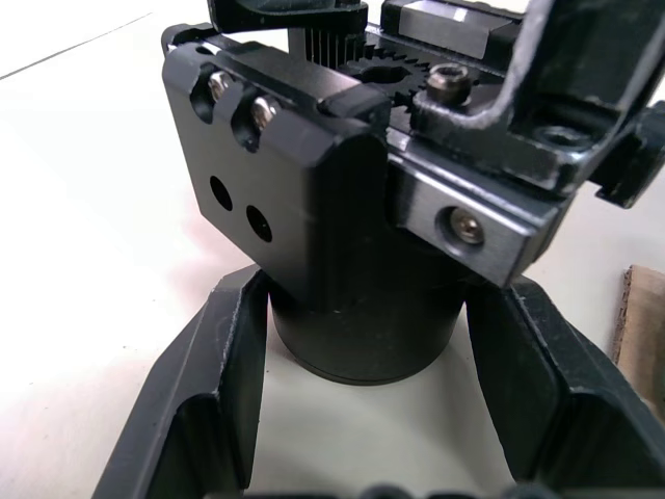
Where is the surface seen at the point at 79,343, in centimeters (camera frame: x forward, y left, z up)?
(10.0, 6.2, -2.4)

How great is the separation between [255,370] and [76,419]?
0.045 meters

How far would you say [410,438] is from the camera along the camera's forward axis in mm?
86

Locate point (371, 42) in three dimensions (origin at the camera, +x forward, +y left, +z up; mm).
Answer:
(74, -7, 37)

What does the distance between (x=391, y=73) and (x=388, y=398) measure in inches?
2.65

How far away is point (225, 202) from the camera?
0.069 meters

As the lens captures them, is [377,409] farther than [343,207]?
Yes

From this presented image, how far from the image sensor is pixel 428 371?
96 millimetres

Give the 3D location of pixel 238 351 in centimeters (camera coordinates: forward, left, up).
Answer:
(6.4, 1.5, -1.6)

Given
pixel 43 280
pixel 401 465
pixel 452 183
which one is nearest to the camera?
pixel 452 183

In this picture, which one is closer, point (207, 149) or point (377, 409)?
point (207, 149)

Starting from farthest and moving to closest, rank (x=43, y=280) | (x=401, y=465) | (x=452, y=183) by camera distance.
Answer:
(x=43, y=280), (x=401, y=465), (x=452, y=183)

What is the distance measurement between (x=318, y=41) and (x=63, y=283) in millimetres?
94

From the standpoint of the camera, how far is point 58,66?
212mm

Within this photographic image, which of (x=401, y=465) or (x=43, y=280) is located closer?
(x=401, y=465)

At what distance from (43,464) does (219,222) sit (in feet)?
0.200

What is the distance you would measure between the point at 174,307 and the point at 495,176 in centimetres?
8.6

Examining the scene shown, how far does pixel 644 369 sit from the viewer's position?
0.302 feet

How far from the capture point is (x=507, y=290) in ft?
0.235

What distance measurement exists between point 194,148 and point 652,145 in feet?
0.222

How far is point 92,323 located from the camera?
0.338 ft

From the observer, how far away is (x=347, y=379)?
0.090m

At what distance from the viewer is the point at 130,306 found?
10.7cm
